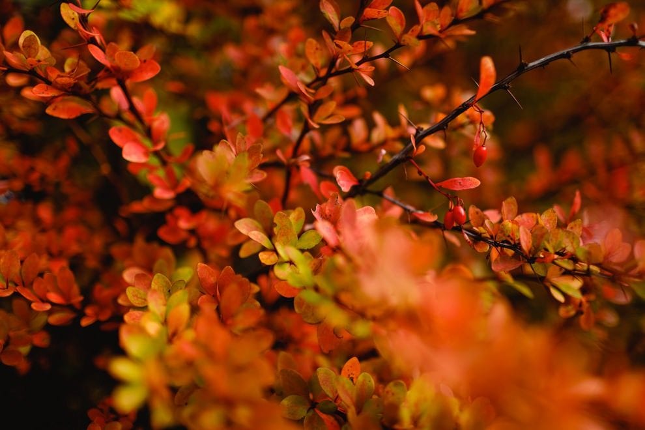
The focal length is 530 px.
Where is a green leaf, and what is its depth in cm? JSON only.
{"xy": [363, 389], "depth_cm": 20.5}
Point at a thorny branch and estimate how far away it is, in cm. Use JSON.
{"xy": [512, 247], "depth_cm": 22.6}
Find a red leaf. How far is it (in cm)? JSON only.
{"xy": [69, 107], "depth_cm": 24.3}
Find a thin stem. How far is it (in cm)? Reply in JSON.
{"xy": [291, 167], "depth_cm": 28.2}
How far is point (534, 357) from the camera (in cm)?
16.6
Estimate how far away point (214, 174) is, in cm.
23.5
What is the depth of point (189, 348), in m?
0.168
